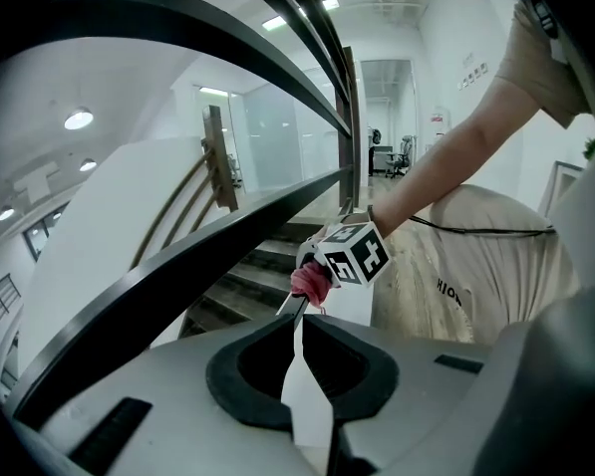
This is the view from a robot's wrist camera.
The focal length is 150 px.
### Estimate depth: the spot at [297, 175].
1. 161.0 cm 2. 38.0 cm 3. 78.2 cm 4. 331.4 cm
4

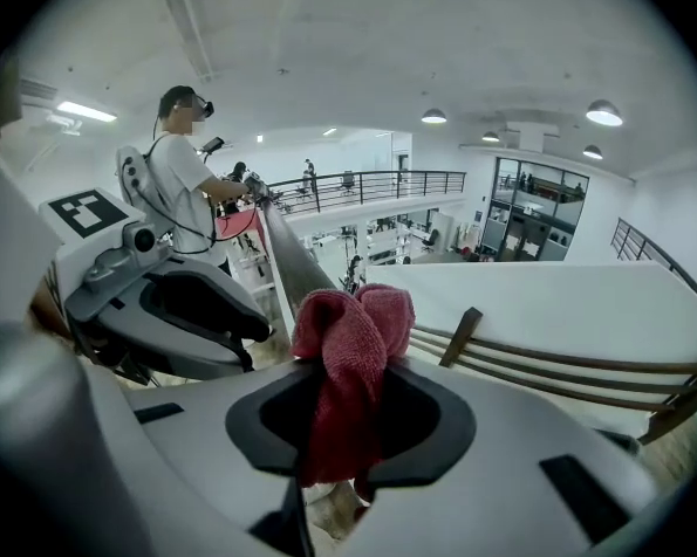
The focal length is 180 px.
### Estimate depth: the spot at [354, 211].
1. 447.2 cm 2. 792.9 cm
1

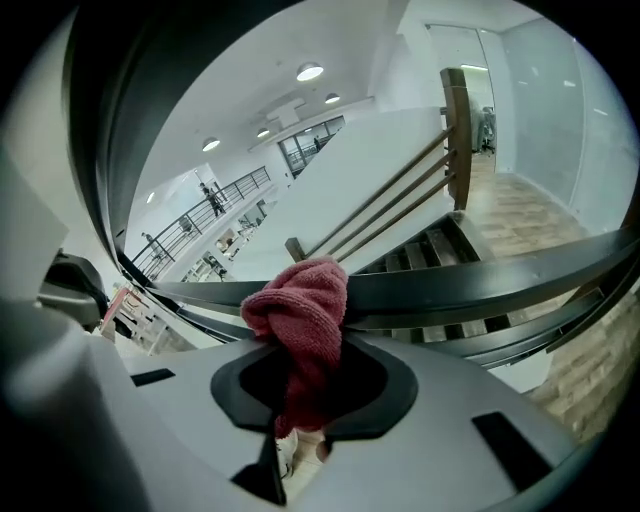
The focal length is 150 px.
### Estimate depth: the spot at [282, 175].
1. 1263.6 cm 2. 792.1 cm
2

